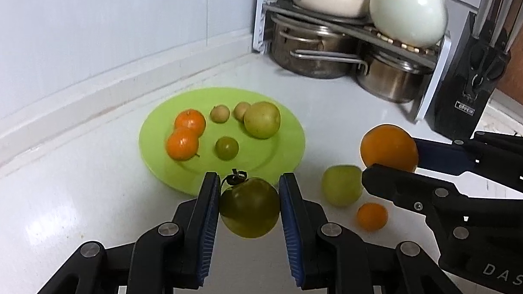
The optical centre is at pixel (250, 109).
(1) Give the green apple's coordinates in the camera frame, in inches, with axes x right, y down, z forward.
Solution: (3.8, 3.0, 10.1)
(2) Give three numbers, x, y, z, in inches: the position of the pear relative to the camera, with axes x right, y down, z forward.
Solution: (0.6, 0.4, 13.3)
(3) where is the white jug relative to the camera? answer as x, y, z in inches, using x right, y down, z forward.
Solution: (10.2, -6.4, 13.7)
